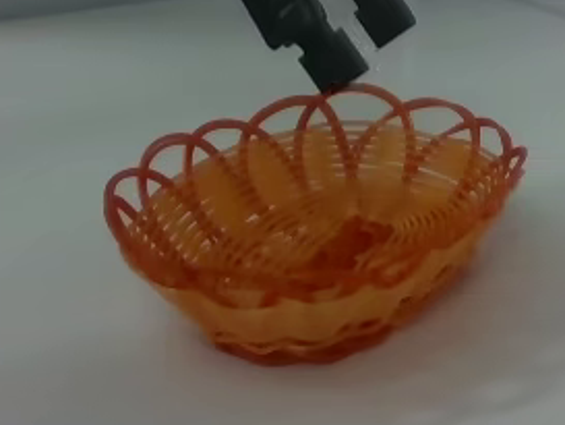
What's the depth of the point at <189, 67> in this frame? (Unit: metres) Around 0.708 m.
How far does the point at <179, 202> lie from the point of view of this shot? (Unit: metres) Around 0.436 m.
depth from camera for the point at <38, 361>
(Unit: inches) Around 15.9 in.
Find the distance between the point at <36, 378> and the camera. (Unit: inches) Around 15.5 in.
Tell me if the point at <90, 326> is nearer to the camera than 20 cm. Nope.
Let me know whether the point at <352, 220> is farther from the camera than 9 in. Yep.
